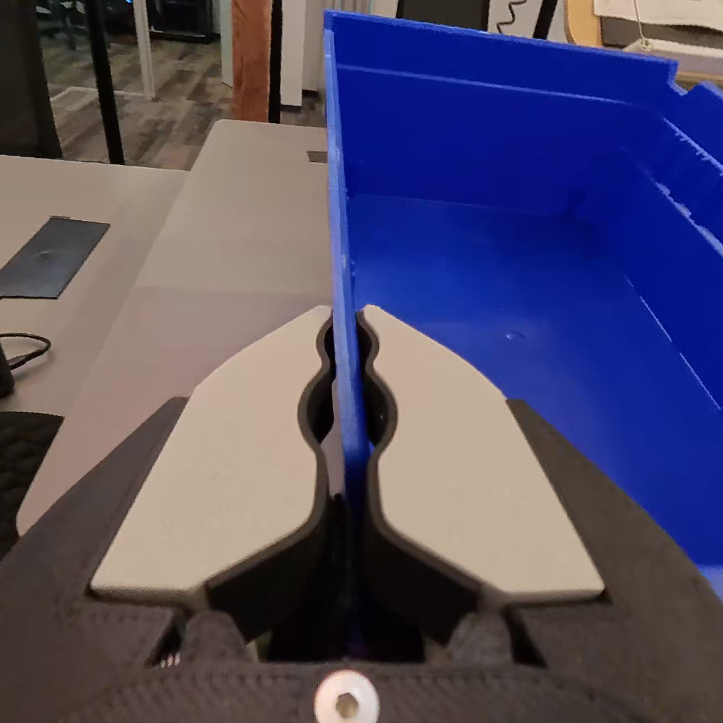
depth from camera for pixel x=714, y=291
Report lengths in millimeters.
261
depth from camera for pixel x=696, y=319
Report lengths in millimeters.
270
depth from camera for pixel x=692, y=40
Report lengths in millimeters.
603
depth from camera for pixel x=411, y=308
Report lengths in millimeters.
268
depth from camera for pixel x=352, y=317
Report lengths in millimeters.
127
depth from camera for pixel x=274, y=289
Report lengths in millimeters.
414
